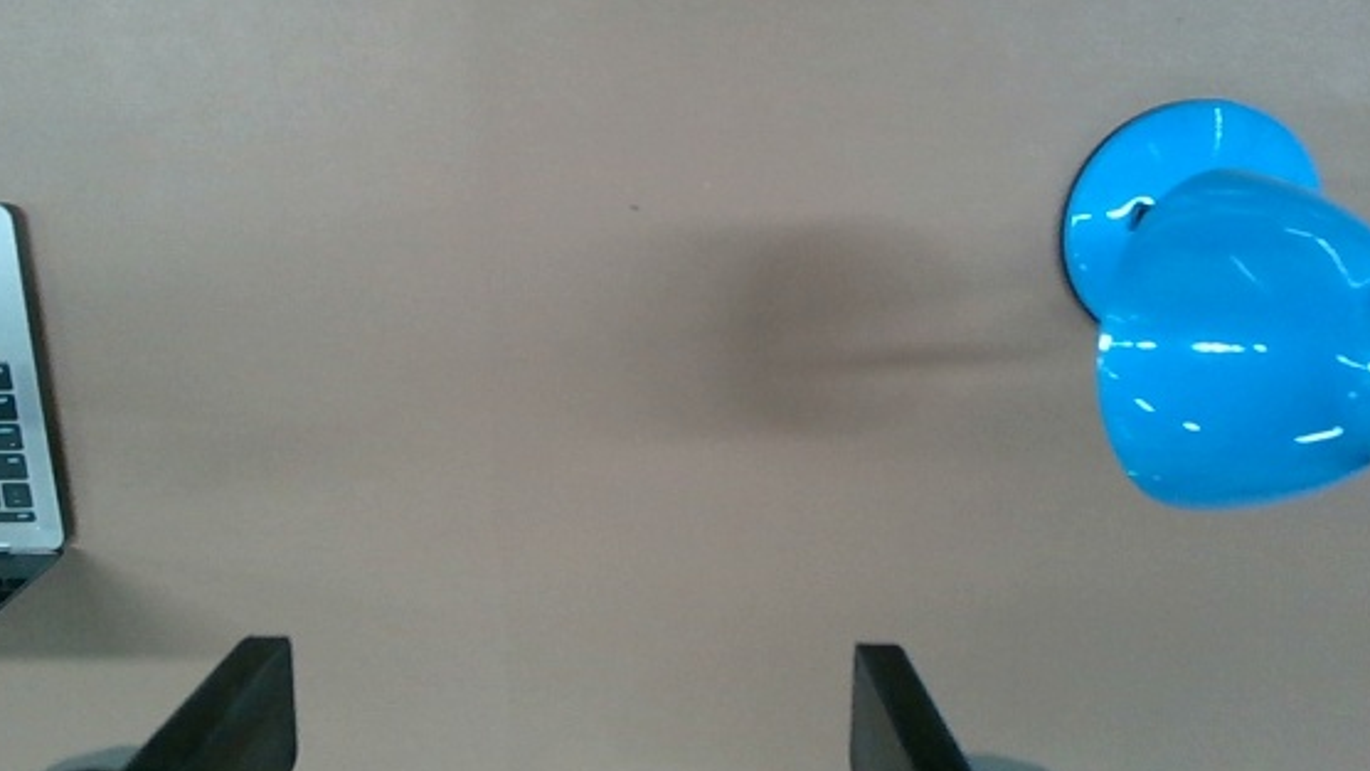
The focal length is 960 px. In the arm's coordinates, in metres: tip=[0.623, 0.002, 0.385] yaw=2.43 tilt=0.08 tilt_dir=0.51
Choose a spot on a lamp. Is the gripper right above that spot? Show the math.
Lamp: at (1220, 316)
Spot straight below the gripper: (636, 292)
Gap right in the image ≈ 0.191 m
Gap up in the image ≈ 0.030 m, ignoring height (the point only appears below the landing spot because of the viewpoint)
Image right, in the arm's axes = (cos(yaw), sin(yaw)) = (cos(2.43), sin(2.43)) = (-0.757, 0.653)
Image up, in the arm's axes = (-sin(yaw), cos(yaw)) = (-0.653, -0.757)
Move = gap right · image right + gap up · image up = 0.191 · (-0.757, 0.653) + 0.030 · (-0.653, -0.757) = (-0.164, 0.102) m
Goal = tip + move = (0.623, 0.002) + (-0.164, 0.102) = (0.459, 0.104) m
Length of the move = √((-0.164)² + 0.102²) = 0.193 m
Lined up (within 0.02 m)? 0.193 ≥ 0.02, so no
